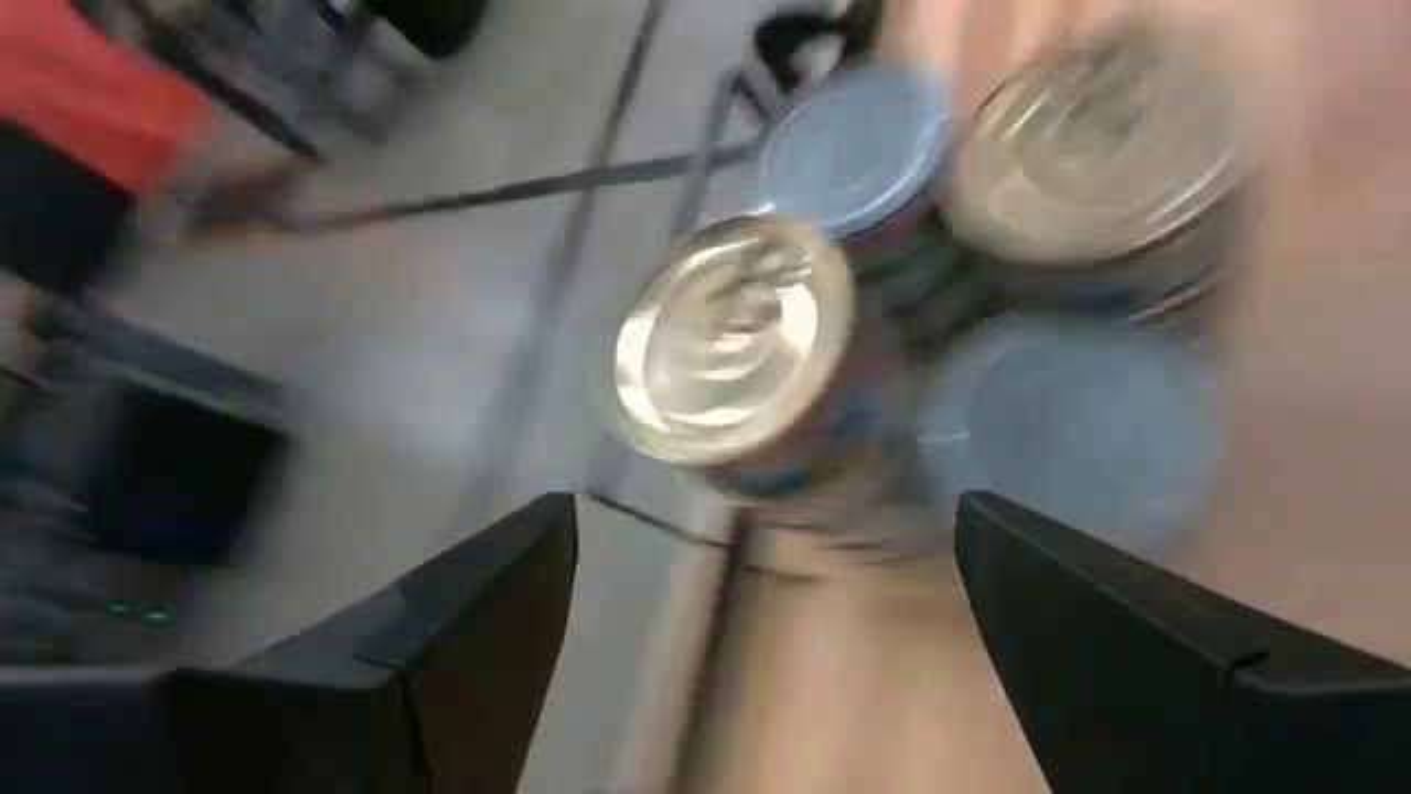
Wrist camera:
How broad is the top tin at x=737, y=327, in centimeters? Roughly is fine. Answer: Best guess: 8 centimeters.
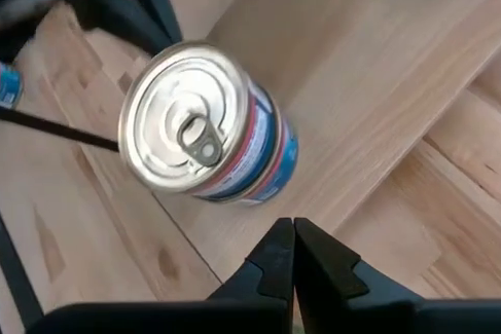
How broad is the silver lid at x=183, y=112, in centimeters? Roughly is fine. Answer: Best guess: 8 centimeters.
